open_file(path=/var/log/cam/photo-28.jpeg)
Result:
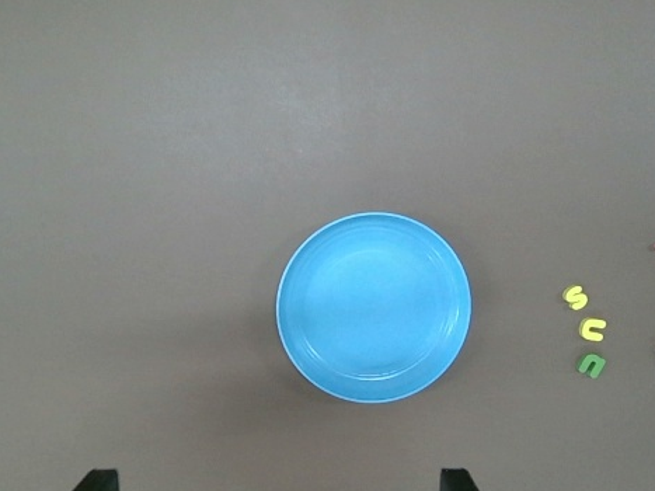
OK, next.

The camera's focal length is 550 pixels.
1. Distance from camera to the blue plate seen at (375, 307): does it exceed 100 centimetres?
No
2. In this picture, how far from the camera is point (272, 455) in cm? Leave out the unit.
58.3
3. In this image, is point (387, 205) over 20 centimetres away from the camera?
Yes
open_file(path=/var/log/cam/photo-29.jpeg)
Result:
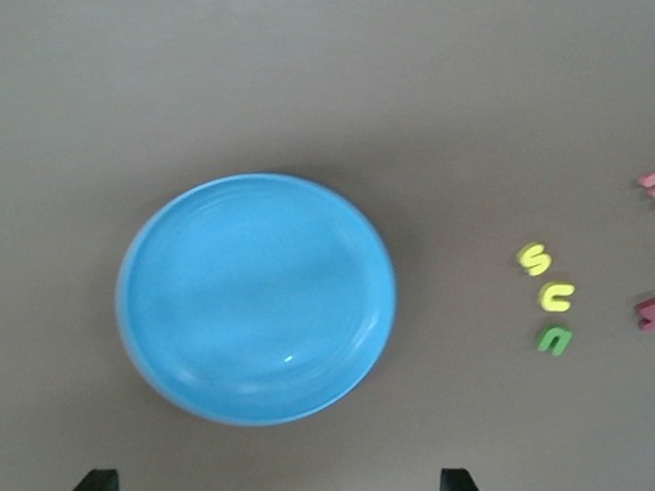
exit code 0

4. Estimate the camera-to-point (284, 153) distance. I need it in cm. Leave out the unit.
38.8
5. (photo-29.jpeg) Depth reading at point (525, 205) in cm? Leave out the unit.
42.3
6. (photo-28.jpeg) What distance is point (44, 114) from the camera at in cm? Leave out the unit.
54.1
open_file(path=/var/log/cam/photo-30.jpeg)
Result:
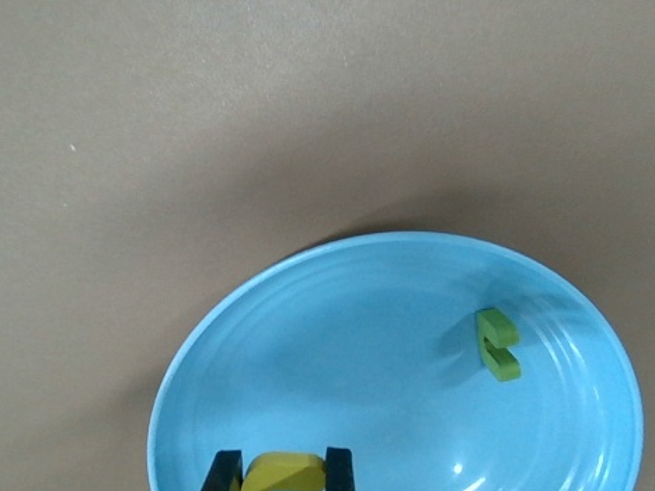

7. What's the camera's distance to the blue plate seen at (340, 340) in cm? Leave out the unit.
21.8
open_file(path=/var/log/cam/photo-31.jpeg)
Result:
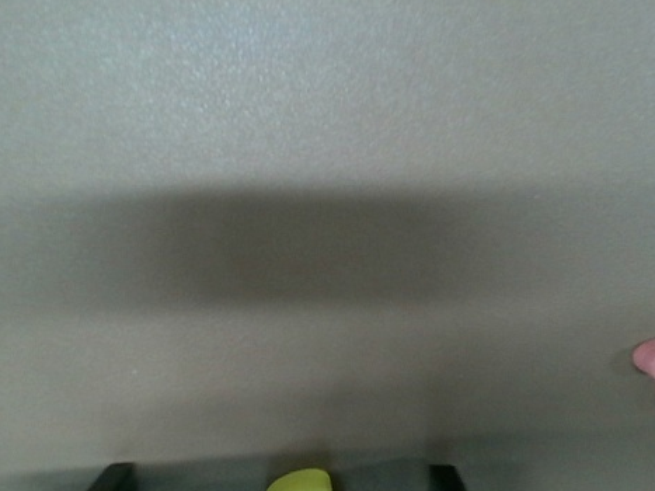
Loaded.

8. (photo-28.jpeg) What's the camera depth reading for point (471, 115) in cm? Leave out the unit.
55.9
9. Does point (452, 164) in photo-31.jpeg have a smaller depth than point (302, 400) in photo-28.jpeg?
Yes
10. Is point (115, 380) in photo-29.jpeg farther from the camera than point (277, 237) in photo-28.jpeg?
No
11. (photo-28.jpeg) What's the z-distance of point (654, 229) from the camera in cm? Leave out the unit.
57.8
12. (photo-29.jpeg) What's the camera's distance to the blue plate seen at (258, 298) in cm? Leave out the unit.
41.0
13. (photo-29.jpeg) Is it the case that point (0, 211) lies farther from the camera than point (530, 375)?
No
